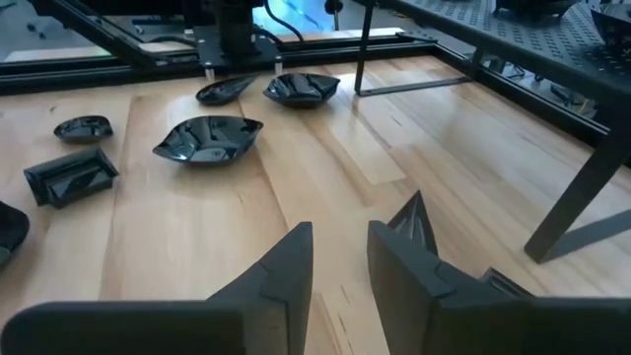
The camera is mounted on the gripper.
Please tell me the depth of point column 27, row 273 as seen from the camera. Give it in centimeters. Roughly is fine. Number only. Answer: 22
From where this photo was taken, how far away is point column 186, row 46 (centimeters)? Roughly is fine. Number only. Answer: 58
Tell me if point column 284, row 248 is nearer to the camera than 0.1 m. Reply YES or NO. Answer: YES
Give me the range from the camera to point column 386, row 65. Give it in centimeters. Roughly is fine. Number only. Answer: 56
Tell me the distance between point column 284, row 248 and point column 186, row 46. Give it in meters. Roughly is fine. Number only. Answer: 0.61
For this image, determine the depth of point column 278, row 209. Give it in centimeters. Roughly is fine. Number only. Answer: 28
